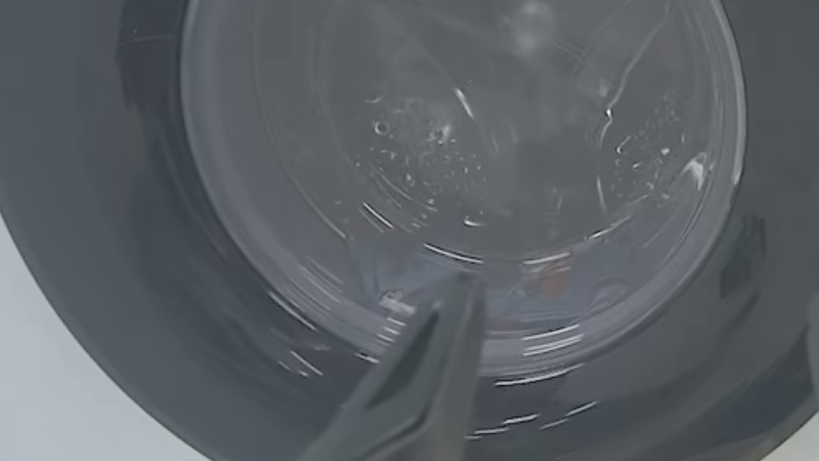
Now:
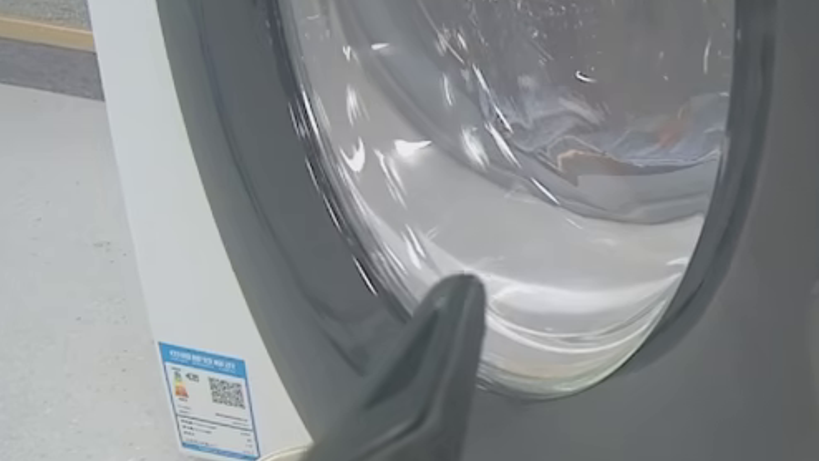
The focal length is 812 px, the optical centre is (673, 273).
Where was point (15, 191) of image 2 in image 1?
out of view
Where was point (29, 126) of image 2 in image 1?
out of view
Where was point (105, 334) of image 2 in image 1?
out of view
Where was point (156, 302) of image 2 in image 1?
out of view
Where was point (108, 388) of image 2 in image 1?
out of view
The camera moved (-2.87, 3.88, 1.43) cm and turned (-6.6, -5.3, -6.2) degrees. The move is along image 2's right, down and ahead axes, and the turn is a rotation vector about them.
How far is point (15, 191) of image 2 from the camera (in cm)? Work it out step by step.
In image 1: out of view, so can't triangulate
Depth by eye ≈ 109.9 cm
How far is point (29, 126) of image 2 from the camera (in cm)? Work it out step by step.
In image 1: out of view, so can't triangulate
Depth by eye ≈ 125.2 cm
